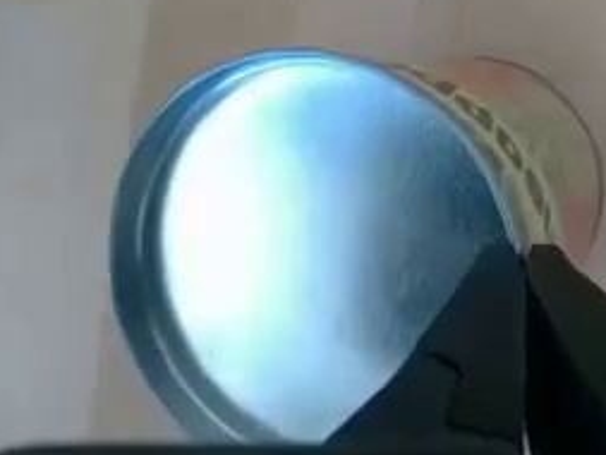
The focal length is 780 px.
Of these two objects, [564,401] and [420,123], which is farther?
[420,123]

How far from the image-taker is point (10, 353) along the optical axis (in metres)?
0.281

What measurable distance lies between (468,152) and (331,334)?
0.122 ft

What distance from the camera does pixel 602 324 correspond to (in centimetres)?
7.9

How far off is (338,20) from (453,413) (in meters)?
0.181

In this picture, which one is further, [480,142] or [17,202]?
[17,202]

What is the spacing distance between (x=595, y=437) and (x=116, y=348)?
0.719 feet

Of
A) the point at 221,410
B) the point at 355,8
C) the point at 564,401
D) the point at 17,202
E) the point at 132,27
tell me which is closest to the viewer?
the point at 564,401

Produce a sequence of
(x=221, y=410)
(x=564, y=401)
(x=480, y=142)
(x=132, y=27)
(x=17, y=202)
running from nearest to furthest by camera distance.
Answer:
(x=564, y=401) < (x=480, y=142) < (x=221, y=410) < (x=132, y=27) < (x=17, y=202)

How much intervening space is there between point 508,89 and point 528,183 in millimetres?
94

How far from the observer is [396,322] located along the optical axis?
0.405 feet

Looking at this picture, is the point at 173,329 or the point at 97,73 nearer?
the point at 173,329

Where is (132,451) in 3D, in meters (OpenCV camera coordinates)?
(-0.007, 0.010, 0.038)

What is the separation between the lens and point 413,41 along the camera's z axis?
8.76 inches

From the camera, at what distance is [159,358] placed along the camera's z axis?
13.7cm

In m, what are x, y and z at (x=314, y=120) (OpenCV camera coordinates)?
(0.002, -0.017, 0.123)

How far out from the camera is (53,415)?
28.1 cm

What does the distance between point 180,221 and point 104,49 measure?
0.444 ft

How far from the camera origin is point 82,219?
26.3cm

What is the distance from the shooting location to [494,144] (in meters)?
0.118

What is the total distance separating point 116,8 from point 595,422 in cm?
21.5

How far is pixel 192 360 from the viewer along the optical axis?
0.445 feet

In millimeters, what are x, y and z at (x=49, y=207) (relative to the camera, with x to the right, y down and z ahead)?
(-79, -7, 266)
